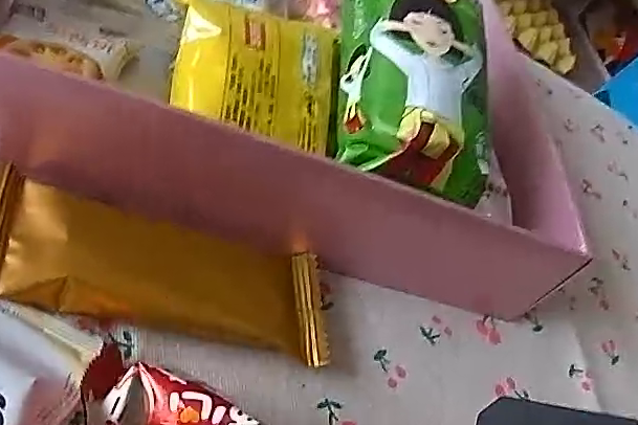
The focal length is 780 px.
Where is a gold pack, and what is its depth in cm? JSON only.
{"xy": [153, 267], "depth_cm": 21.0}
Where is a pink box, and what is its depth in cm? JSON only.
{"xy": [153, 157], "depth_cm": 20.9}
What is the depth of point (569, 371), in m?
0.288
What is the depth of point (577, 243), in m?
0.264
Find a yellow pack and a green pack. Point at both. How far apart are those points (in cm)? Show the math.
Yellow pack: at (253, 63), depth ~ 24.2 cm
Green pack: at (415, 68), depth ~ 23.7 cm
Difference across the image ~ 5.1 cm
Depth difference = 24.2 - 23.7 = 0.5 cm
Total distance = sqrt(difference across the image**2 + depth difference**2) = sqrt(5.1**2 + 0.5**2) = 5.1 cm
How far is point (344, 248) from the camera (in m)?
0.247
